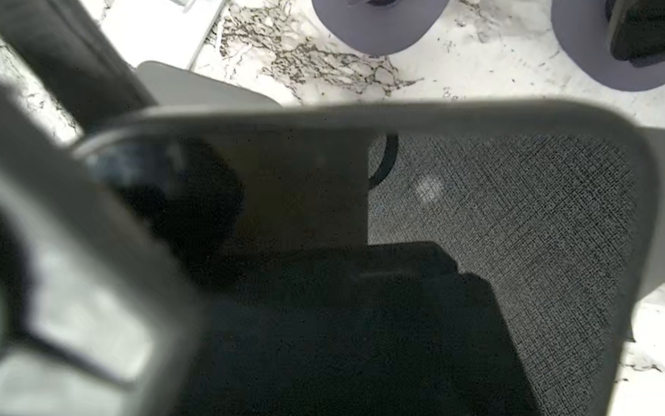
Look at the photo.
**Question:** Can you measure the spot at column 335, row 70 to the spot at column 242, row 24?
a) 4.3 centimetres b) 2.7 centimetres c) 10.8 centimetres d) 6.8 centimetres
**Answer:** d

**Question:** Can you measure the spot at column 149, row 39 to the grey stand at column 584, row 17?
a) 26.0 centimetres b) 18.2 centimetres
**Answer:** a

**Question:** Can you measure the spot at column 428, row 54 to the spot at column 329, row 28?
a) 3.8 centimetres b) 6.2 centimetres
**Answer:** b

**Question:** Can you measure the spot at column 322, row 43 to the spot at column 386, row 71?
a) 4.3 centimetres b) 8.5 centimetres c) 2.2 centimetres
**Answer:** a

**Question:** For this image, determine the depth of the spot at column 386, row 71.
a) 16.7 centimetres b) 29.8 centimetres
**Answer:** b

